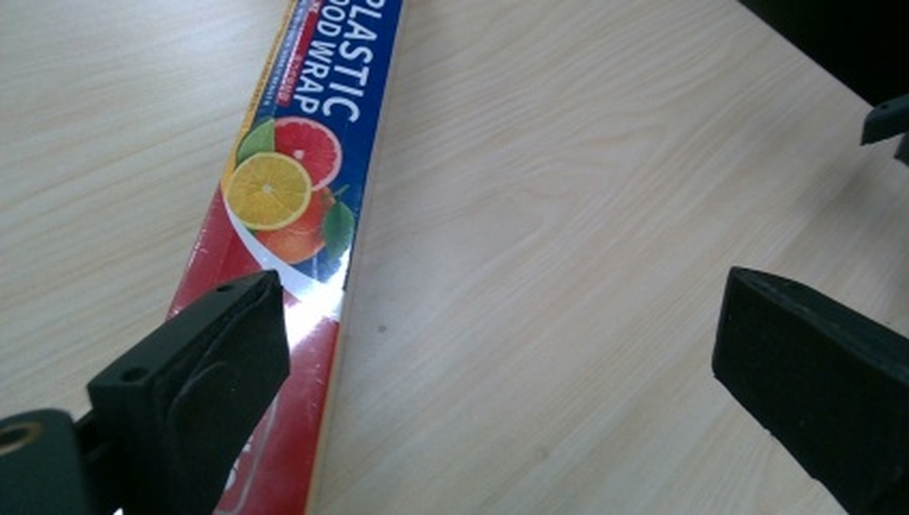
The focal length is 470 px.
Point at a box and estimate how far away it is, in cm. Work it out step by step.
Pixel: (279, 226)
Endpoints: (199, 235), (349, 263)
Size in the image = √((349 - 199)² + (263 - 235)²) = 153 px
Actual size ≈ 5.0 cm
Distance = focal length × actual size / size in the image = 470 × 5.0 / 153 = 15.4 cm
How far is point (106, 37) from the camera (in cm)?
24.2
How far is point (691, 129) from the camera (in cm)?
30.4
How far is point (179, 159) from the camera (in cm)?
22.0
